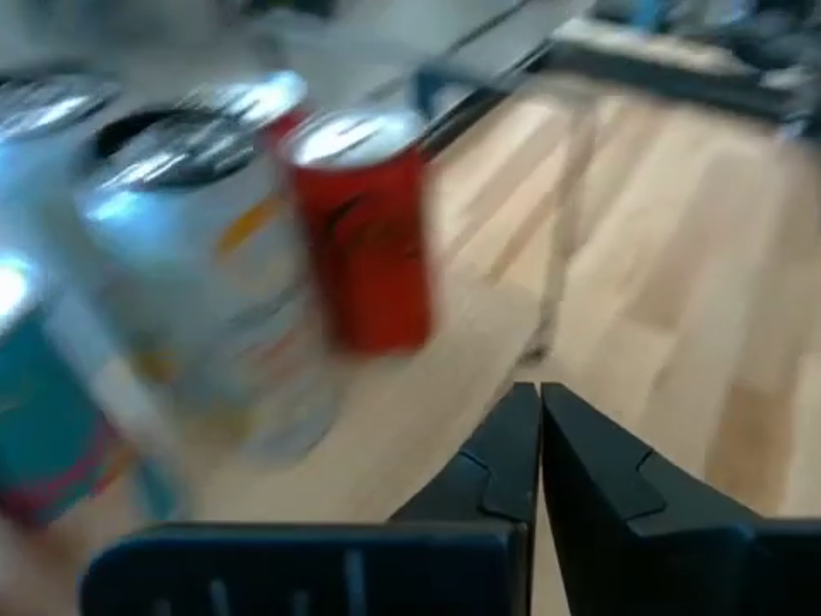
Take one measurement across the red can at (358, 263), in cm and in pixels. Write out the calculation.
Physical span ≈ 12.4 cm
Edges: (351, 110), (363, 353)
Span in pixels = √((363 − 351)² + (353 − 110)²) = 243 px
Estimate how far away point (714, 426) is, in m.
0.343
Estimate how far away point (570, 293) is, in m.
0.423
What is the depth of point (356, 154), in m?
0.233
